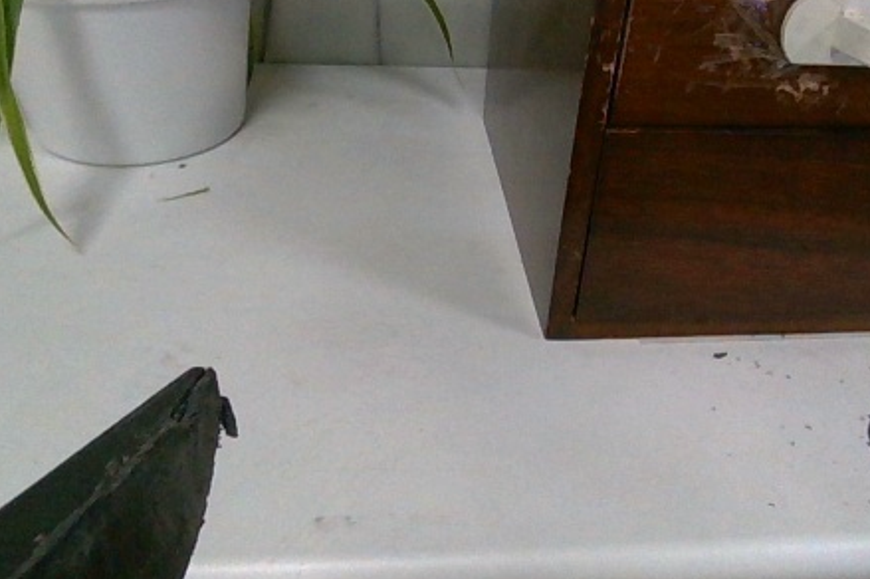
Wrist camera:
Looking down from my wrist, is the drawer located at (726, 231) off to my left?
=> No
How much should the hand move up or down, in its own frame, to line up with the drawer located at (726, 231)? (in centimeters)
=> Down: 10.0 cm
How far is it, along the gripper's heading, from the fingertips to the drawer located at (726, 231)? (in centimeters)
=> 23.5 cm
